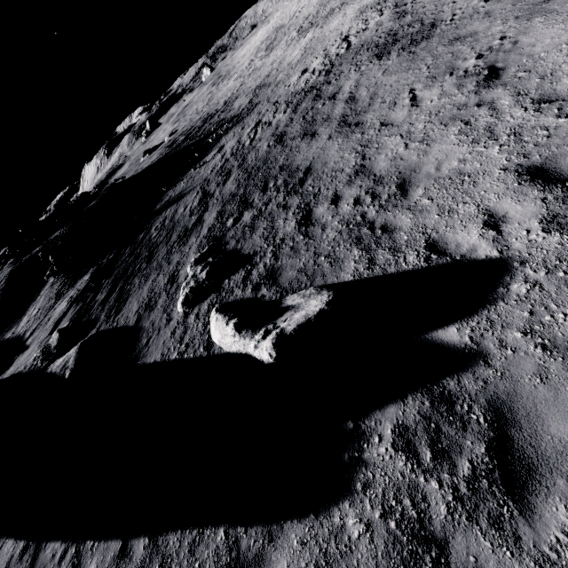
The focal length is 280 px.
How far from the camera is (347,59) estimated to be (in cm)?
1534

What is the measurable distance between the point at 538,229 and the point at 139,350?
10344mm

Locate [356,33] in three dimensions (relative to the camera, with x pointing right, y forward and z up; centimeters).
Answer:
(439, 1722, 1520)

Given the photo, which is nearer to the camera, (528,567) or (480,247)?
(528,567)

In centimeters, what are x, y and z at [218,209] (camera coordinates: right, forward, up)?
(-295, 1284, 339)

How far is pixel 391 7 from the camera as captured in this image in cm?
1577

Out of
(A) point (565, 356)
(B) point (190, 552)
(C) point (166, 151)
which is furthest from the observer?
(C) point (166, 151)

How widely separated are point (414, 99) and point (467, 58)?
178 cm

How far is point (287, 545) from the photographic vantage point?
3.98 metres

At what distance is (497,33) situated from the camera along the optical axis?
8.39 meters

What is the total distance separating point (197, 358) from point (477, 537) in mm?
6182

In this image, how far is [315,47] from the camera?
21.9m

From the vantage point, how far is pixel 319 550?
3752mm

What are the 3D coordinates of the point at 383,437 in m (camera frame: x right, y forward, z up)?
(1.45, 4.11, -2.22)

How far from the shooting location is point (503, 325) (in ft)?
13.5

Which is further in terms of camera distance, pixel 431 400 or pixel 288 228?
pixel 288 228

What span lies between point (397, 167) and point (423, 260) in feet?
11.2

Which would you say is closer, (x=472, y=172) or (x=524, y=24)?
(x=472, y=172)

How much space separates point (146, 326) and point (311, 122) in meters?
11.0

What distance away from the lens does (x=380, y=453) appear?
158 inches

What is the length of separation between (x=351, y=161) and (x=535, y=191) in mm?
5209

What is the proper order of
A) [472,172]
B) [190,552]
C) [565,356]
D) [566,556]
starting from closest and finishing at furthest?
[566,556] → [565,356] → [190,552] → [472,172]

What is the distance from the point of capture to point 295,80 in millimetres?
19344
